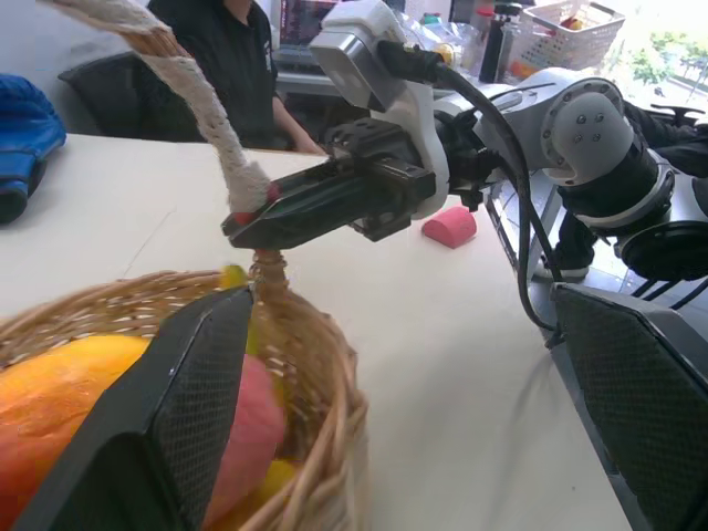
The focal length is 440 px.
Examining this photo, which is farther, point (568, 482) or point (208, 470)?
point (568, 482)

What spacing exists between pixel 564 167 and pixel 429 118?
11.9cm

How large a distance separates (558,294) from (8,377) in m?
0.197

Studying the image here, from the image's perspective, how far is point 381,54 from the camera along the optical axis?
19.6 cm

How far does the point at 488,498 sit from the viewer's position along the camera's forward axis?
0.863ft

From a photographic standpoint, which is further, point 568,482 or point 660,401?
point 568,482

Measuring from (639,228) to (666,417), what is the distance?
11.31 inches

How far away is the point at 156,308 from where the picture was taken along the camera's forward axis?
247 mm

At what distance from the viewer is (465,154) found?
0.817 ft

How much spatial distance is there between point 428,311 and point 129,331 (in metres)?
0.249

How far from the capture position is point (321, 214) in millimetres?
198

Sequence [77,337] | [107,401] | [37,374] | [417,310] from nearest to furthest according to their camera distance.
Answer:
1. [107,401]
2. [37,374]
3. [77,337]
4. [417,310]

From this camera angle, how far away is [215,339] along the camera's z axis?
0.078 metres

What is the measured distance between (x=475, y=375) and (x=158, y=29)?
12.02 inches

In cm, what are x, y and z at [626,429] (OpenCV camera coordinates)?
(4.7, 2.8, 7.4)

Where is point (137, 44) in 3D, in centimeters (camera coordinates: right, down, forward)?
(-6.4, -6.5, 12.7)

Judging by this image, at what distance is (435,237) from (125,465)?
47.2cm

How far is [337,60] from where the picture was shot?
0.643 feet

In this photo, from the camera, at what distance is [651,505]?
0.221 ft

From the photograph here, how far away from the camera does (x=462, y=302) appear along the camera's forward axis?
0.417m

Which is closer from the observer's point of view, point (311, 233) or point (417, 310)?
point (311, 233)

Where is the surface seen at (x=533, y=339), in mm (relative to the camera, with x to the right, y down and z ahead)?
(156, 64, 380)

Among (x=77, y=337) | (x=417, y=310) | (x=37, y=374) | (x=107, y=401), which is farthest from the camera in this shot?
(x=417, y=310)
